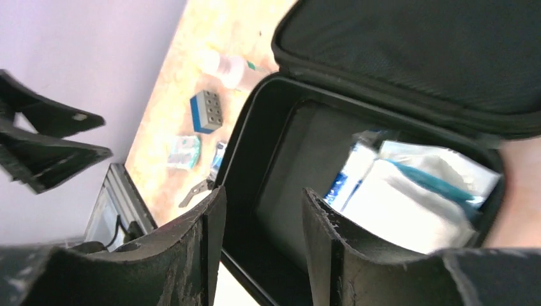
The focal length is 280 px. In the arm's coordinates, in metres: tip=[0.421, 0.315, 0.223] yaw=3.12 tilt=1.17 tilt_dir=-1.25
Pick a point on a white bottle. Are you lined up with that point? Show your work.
White bottle: at (239, 74)
Going straight down, the gripper lands at: (359, 199)
Offset right in the image ≈ -0.145 m
Offset up in the image ≈ 0.163 m
Image right, in the arm's axes = (cos(yaw), sin(yaw)) = (cos(3.12), sin(3.12)) = (-1.000, 0.022)
Image up, in the arm's axes = (-sin(yaw), cos(yaw)) = (-0.022, -1.000)
Move = offset right * image right + offset up * image up = -0.145 * (-1.000, 0.022) + 0.163 * (-0.022, -1.000) = (0.141, -0.166) m
New position = tip + move = (0.421, 0.315) + (0.141, -0.166) = (0.562, 0.149) m
Length of the move = sqrt(0.141^2 + (-0.166)^2) = 0.218 m
Lined up (within 0.02 m)? 0.218 >= 0.02, so no
